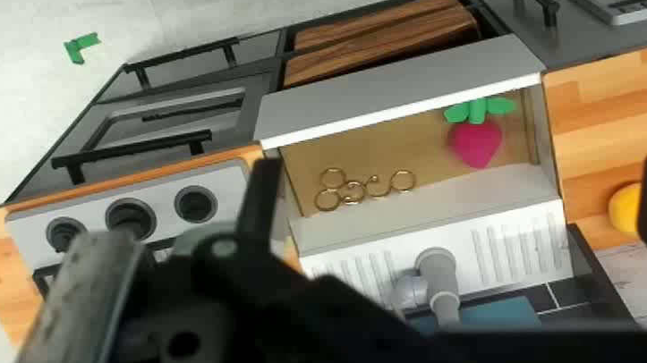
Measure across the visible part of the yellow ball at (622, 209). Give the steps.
Real size ≈ 5.5 cm
Opposite edges: (621, 231), (625, 186)
Size in the image = √((625 - 621)² + (231 - 186)²) = 45 px
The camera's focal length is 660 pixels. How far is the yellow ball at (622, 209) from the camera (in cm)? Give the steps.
Depth = focal length × real size / size in the image = 660 × 5.5 / 45 = 80.7 cm
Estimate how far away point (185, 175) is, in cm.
76.7
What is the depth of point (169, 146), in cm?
85.6
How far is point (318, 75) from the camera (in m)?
0.990
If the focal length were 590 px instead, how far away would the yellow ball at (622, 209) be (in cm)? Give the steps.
Depth = focal length × real size / size in the image = 590 × 5.5 / 45 = 72.1 cm
